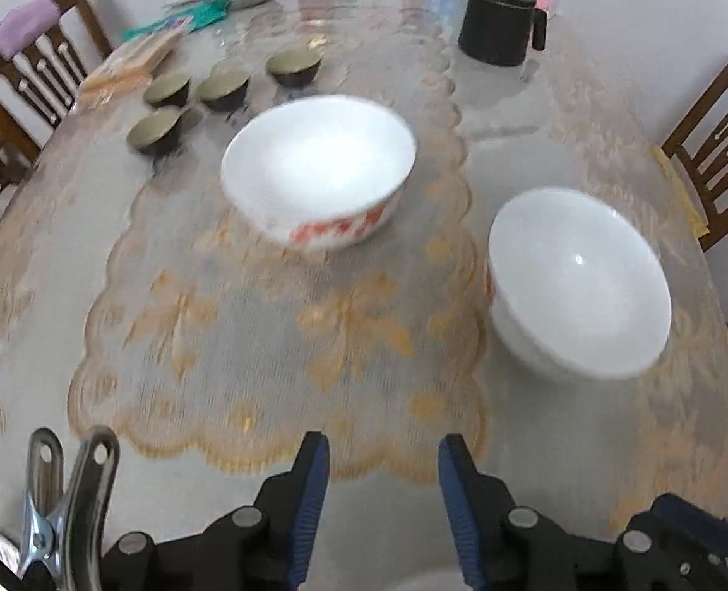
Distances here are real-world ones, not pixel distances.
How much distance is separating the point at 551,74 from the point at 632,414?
0.448 meters

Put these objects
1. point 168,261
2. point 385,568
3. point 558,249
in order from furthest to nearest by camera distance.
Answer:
point 168,261 > point 558,249 > point 385,568

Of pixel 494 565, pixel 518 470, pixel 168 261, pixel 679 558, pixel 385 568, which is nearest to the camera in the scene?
pixel 494 565

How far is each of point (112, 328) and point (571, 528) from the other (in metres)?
0.351

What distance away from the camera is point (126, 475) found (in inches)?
7.87

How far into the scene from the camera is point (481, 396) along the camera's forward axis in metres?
0.225

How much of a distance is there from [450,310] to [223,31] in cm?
58.3

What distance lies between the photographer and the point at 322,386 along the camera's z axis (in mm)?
229

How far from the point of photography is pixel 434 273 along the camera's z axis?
267mm

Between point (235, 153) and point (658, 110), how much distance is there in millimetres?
1265

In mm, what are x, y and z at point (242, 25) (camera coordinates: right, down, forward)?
(-202, -452, 501)

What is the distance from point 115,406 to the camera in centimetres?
22.2

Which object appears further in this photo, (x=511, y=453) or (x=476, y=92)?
(x=476, y=92)

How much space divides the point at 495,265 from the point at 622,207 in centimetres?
22.1

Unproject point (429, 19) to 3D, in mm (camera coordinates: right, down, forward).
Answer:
(95, -446, 496)

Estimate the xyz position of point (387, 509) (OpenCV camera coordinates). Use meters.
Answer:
(0.013, 0.120, 0.194)

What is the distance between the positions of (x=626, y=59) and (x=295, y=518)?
4.074 feet

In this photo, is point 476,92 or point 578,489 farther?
point 476,92

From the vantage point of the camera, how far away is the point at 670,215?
12.10 inches

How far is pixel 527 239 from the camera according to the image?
230 mm

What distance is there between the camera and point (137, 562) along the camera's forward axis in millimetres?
54

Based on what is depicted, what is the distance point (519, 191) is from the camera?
12.08 inches

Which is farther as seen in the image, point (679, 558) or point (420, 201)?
point (420, 201)
